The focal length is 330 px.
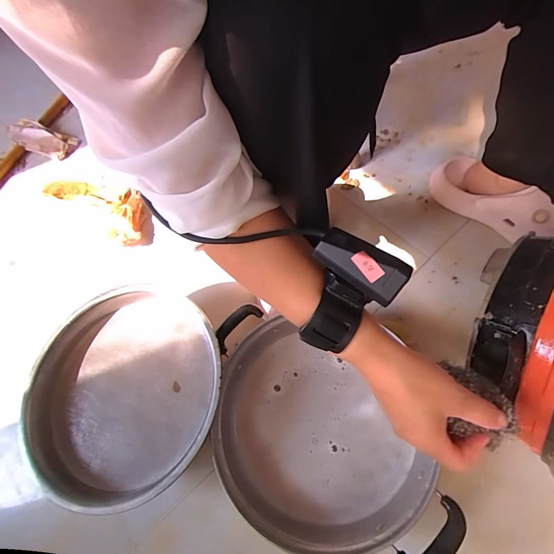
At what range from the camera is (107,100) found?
177 mm

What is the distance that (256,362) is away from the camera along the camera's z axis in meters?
0.485

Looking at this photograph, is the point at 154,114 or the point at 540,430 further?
the point at 540,430

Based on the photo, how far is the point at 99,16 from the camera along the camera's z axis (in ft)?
0.476

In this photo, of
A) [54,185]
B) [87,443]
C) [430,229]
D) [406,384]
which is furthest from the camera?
[54,185]

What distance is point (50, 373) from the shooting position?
0.495 meters

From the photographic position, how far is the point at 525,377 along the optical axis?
284 millimetres

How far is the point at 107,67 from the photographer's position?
161 millimetres

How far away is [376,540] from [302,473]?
0.109 metres

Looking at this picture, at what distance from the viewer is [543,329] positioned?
276 millimetres

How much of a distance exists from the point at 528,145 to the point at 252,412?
499mm

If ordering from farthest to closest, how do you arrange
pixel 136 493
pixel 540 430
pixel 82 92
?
pixel 136 493
pixel 540 430
pixel 82 92

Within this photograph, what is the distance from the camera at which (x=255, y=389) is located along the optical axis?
1.562 feet

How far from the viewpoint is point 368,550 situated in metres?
0.341

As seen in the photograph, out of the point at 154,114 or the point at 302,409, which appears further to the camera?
the point at 302,409

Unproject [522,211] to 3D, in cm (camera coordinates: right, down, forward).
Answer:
(35.5, -9.5, 47.4)

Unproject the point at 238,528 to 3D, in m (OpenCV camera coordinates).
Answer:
(-0.052, 0.338, 0.441)

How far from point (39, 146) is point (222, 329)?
2.322ft

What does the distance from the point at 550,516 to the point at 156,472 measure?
18.71 inches

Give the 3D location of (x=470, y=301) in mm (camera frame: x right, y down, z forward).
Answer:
(289, 37, 488)

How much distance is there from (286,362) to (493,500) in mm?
298

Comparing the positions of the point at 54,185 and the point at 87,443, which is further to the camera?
the point at 54,185

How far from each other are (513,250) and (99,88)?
37.6 centimetres
